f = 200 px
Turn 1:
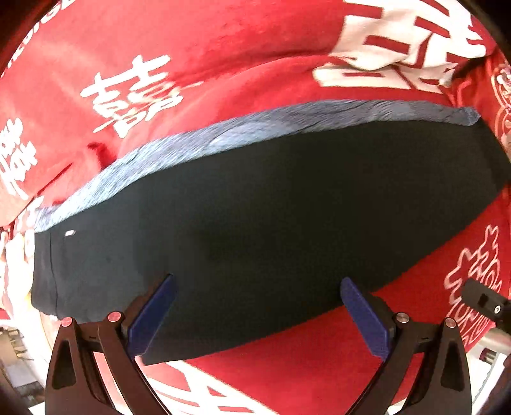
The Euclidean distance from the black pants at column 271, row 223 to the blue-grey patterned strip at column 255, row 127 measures 8.8 cm.
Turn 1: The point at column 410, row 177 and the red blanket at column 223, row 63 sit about 24.8 cm from each other.
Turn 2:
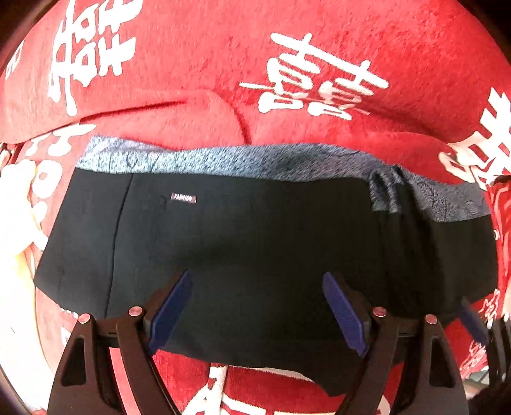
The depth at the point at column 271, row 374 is 14.2 cm.
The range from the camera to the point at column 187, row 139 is 21.3 cm.
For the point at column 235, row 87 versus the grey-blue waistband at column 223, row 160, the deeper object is the point at column 235, row 87.
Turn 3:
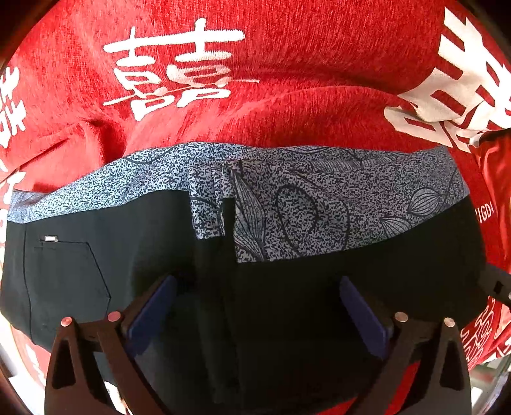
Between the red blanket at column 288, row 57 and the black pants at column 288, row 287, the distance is 19.2 cm.
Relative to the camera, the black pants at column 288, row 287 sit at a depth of 9.6 cm.
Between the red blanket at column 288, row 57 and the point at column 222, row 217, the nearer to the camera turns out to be the point at column 222, row 217.
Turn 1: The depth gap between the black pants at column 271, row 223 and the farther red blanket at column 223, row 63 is 3.1 cm.
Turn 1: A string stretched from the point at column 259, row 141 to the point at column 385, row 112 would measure 14.7 cm.
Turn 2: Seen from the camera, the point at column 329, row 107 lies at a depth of 24.9 cm.
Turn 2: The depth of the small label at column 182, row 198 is 16.4 cm.
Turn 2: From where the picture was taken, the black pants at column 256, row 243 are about 15.4 cm away.
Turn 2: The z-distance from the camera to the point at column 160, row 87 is 19.5 cm.
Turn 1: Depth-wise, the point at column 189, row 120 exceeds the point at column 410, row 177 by 4.5 cm.
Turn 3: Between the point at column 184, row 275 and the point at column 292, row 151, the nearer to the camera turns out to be the point at column 184, row 275.
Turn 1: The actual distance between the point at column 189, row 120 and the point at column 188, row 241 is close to 13.5 cm.
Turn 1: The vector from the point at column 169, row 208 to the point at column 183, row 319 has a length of 10.3 cm.
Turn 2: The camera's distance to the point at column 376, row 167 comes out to 16.6 cm.
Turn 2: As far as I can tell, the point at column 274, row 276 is 14.3 cm from the camera.
